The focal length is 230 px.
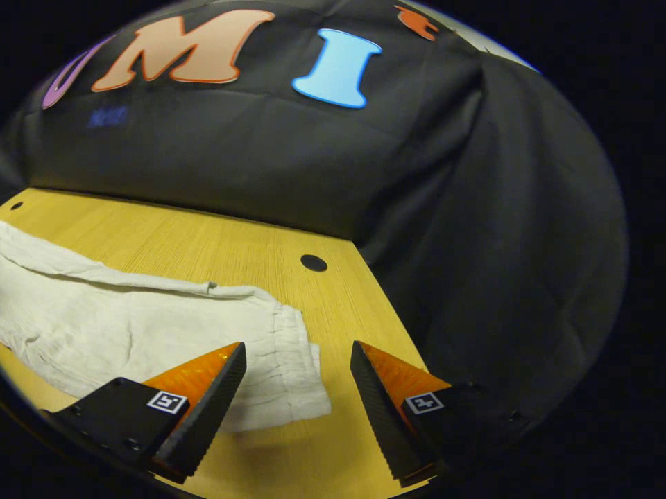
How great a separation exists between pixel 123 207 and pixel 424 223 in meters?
0.79

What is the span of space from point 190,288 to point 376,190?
480 millimetres

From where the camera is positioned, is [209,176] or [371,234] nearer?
[209,176]

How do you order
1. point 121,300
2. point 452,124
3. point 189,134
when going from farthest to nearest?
point 452,124 > point 189,134 > point 121,300

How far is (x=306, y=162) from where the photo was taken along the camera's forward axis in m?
0.44

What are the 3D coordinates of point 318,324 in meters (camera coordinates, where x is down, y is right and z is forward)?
(0.118, -0.018, 0.294)

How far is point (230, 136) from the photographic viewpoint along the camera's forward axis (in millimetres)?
368

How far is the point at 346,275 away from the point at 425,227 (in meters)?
0.31

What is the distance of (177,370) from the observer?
3.07 inches

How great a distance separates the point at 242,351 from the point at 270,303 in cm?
14.4

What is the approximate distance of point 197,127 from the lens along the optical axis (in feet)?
1.10

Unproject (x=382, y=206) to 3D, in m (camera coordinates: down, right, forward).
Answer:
(-0.130, 0.137, 0.583)

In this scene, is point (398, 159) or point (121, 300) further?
point (398, 159)

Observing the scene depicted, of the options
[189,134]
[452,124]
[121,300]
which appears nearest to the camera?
[121,300]

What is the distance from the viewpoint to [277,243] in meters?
0.47

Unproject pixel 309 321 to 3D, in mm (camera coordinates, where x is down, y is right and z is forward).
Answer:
(113, -30, 292)

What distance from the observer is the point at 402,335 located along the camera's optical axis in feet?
1.11

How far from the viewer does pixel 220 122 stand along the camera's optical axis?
1.120 ft

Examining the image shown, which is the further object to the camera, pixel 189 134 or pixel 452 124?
pixel 452 124

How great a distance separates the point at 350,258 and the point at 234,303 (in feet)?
1.11

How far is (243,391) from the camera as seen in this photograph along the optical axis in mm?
152

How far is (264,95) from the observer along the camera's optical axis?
1.075 ft

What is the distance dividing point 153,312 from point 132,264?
4.63 inches
